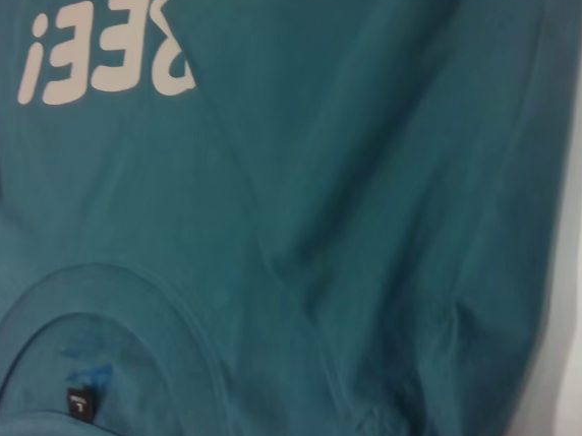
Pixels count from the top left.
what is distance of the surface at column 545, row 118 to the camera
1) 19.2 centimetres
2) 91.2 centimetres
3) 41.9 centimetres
1
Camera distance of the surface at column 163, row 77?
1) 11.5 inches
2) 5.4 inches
1
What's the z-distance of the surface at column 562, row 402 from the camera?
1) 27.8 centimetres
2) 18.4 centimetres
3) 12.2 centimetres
2
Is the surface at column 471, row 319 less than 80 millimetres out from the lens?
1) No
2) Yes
1
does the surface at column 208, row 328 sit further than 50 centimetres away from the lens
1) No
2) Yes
1
